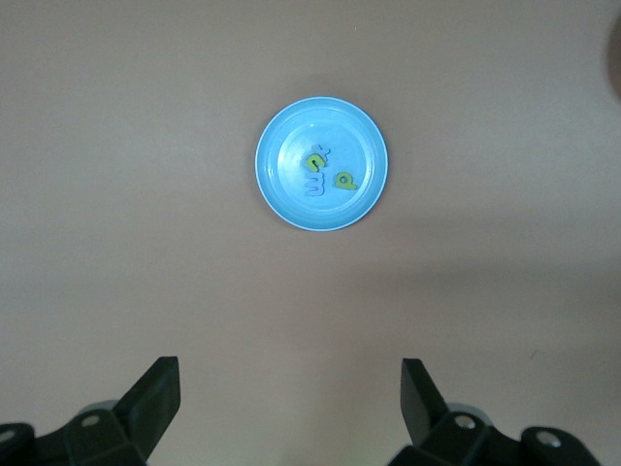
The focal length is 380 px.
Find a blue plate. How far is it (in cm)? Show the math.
Position in the image: (322, 157)
Edge pixels: (321, 97), (321, 230)
Size in pixels = 230 − 97 = 133 px
Actual size ≈ 19.8 cm
Depth = focal length × actual size ÷ size in pixels = 380 × 19.8 ÷ 133 = 56.6 cm
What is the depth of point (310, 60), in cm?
56.3
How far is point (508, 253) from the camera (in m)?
0.602
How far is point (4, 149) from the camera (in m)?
0.594
